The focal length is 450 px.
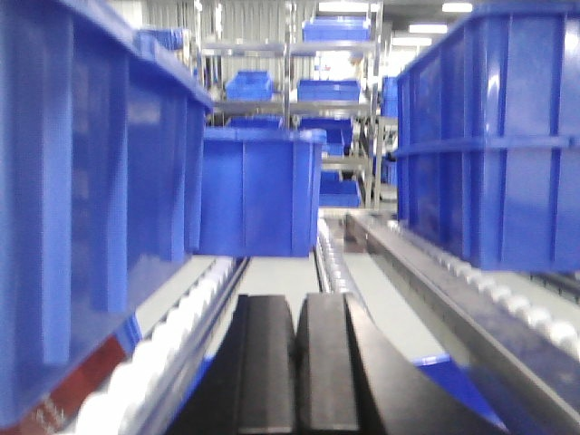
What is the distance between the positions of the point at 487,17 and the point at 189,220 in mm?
404

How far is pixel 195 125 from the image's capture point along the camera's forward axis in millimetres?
493

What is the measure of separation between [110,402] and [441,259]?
467 millimetres

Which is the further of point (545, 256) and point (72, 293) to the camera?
point (545, 256)

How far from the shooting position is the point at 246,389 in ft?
0.253

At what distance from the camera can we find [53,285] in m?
0.203

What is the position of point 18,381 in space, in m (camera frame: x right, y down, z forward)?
(-0.117, 0.077, 0.195)

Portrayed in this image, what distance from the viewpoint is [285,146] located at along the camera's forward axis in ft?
1.945

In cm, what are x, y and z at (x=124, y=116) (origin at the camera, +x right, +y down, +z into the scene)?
(-9.9, -5.2, 27.1)

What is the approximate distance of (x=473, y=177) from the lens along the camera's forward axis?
1.908ft

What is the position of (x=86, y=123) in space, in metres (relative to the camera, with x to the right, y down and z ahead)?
(-0.107, -0.042, 0.238)

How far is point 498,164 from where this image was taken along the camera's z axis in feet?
1.834

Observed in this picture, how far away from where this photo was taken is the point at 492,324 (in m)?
0.346

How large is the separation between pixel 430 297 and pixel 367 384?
418mm

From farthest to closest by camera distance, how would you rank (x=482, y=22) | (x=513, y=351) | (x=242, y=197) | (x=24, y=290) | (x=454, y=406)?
(x=242, y=197), (x=482, y=22), (x=513, y=351), (x=24, y=290), (x=454, y=406)

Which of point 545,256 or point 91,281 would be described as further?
point 545,256

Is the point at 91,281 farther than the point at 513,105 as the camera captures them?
No

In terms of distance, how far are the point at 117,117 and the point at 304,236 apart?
38.7 cm

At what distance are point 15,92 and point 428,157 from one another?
0.676 meters

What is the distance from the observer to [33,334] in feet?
0.654

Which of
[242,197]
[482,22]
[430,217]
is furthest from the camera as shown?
[430,217]

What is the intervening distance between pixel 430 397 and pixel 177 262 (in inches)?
16.62

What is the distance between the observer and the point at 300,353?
0.091m
